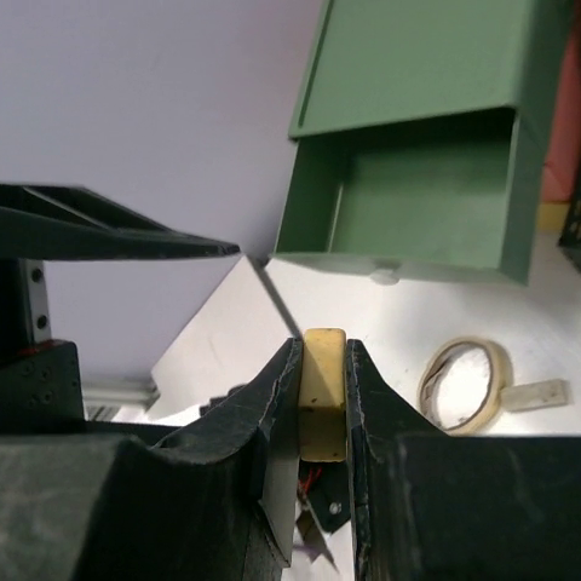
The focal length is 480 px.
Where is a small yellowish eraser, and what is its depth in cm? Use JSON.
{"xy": [324, 393], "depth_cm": 11.7}
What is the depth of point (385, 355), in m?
0.540
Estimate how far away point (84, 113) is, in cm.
48.4
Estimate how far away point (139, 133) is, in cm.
52.7
